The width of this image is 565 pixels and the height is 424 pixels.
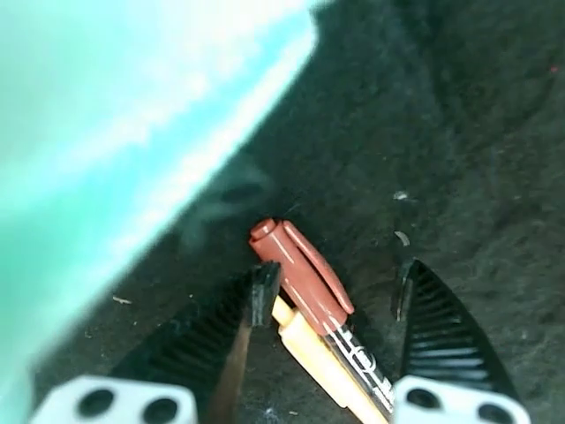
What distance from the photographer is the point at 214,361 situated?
0.090 metres

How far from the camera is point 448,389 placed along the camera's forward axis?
0.076 metres

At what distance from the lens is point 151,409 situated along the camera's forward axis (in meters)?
0.074

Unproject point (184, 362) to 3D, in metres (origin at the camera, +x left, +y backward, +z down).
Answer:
(0.021, -0.089, 0.034)

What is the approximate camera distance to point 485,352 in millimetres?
87

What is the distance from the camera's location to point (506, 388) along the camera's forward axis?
0.079m

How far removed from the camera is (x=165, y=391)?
0.252 feet

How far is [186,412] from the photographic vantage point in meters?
0.073

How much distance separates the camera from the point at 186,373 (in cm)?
8.6

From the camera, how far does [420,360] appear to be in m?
0.087
